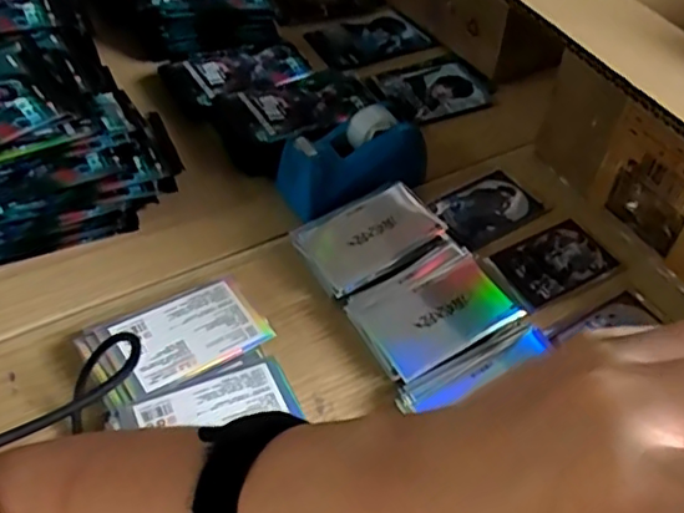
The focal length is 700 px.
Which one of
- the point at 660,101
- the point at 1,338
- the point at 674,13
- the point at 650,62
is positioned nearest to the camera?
the point at 660,101

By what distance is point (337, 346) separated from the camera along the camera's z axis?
18.36 inches

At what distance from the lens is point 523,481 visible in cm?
18.0

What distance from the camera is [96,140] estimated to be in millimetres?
512

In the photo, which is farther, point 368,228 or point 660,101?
point 368,228

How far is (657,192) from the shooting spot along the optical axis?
0.496 metres

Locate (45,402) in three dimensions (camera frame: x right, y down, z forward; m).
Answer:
(-0.182, 0.090, 0.438)

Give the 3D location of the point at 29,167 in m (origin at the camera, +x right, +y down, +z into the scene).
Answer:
(-0.220, -0.063, 0.501)

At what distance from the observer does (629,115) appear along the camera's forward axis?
1.612ft

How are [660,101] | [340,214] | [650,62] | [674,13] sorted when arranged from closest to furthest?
[660,101]
[650,62]
[340,214]
[674,13]

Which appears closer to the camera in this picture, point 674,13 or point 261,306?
point 261,306

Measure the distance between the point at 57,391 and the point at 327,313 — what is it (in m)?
0.176

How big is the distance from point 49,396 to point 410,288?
23.8 cm

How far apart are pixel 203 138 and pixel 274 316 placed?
19.8 centimetres

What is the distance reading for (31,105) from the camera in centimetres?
50.8

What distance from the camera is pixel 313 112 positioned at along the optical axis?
570mm

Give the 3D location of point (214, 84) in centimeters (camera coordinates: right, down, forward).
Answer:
(-11.2, -15.2, 61.8)

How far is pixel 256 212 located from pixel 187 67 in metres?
0.165

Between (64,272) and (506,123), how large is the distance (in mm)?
389

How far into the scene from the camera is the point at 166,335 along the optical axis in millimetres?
440

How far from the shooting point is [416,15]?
741mm

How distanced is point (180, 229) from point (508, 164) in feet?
0.937

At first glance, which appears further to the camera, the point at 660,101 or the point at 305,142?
the point at 305,142
